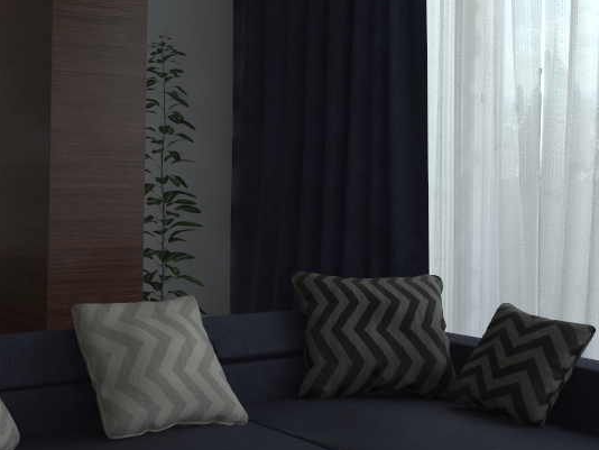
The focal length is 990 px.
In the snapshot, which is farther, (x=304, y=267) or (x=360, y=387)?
(x=304, y=267)

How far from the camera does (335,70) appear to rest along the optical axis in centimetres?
509

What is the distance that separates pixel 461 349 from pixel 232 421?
99cm

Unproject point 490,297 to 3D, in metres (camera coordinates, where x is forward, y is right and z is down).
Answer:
(4.47, 0.85, 0.32)

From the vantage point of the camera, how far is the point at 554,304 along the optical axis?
13.8 feet

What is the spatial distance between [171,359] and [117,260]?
1313mm

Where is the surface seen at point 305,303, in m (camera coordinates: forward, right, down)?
(3.73, 0.02, 0.29)

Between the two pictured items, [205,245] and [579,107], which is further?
[205,245]

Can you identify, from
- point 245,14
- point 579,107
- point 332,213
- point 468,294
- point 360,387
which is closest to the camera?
point 360,387

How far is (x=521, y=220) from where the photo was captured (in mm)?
4330

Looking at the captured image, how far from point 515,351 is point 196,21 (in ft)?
10.3

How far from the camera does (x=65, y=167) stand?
13.6 ft

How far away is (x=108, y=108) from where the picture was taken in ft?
13.9

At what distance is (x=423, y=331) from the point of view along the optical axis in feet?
12.0

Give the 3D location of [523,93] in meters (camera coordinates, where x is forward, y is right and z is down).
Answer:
(4.28, 0.96, -0.57)

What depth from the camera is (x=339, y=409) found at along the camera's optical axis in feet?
11.1

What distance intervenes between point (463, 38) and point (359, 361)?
1.72 m

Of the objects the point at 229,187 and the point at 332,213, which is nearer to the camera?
the point at 332,213

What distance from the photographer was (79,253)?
165 inches

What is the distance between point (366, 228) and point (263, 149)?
1.00 metres

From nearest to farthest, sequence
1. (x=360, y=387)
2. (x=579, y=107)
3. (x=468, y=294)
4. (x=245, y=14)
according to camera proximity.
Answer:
1. (x=360, y=387)
2. (x=579, y=107)
3. (x=468, y=294)
4. (x=245, y=14)

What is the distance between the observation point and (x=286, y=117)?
5.44 metres

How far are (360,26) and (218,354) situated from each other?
2.14m
